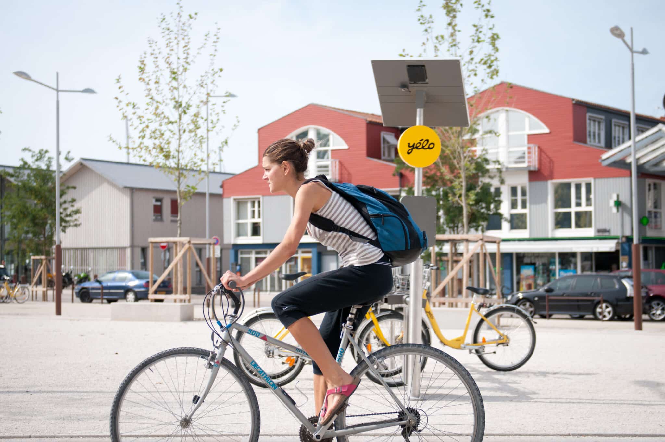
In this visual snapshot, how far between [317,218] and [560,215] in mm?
33782

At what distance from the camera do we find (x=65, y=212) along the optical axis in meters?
41.3

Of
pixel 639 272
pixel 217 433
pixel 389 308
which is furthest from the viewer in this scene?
pixel 639 272

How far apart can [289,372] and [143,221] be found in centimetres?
4429

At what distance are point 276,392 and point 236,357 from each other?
2.78 feet

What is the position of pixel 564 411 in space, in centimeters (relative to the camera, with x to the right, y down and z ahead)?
(184, 151, 612)

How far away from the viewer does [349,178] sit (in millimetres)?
42156

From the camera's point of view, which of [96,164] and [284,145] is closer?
[284,145]

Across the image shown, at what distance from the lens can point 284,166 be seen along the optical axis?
414 cm

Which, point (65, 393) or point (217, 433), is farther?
point (65, 393)

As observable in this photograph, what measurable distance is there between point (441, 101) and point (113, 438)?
4305 millimetres

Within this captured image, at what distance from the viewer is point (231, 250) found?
153 ft

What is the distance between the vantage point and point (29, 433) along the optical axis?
5.16 m

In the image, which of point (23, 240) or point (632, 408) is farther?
point (23, 240)

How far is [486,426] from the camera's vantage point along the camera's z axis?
18.2 ft

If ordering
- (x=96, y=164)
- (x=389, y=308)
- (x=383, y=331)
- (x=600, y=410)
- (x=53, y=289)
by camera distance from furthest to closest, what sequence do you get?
(x=96, y=164)
(x=53, y=289)
(x=389, y=308)
(x=383, y=331)
(x=600, y=410)

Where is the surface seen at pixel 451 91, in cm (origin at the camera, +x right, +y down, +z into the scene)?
(105, -114, 677)

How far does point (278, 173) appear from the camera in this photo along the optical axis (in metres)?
4.14

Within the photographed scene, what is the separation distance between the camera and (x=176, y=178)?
20.2 m

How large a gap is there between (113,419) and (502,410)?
11.0 ft

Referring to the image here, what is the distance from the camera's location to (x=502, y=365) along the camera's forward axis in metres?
8.58

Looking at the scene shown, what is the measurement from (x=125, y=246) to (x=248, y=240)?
8848mm

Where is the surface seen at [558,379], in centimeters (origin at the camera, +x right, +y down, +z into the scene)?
(231, 162, 786)
